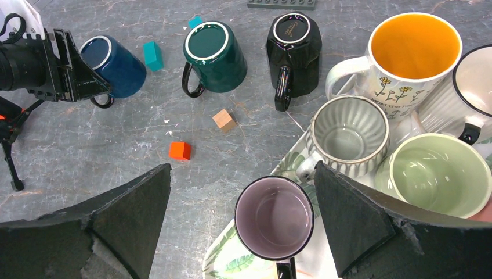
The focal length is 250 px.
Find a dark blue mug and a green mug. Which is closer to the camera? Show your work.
Dark blue mug: pixel (107, 56), depth ≈ 41.5 cm
Green mug: pixel (216, 60), depth ≈ 36.7 cm
Depths: 36.7 < 41.5
Closer to the camera: green mug
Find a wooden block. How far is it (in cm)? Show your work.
Location: (224, 121)
Opposite edges: (218, 112), (230, 129)
Size in the image = √((230 − 218)² + (129 − 112)²) = 21 px
Physical size ≈ 3.3 cm
Distance from the camera = focal length × physical size ÷ size in the image = 250 × 3.3 ÷ 21 = 39.3 cm
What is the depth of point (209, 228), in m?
0.378
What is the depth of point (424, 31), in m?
0.280
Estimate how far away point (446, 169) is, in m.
0.289
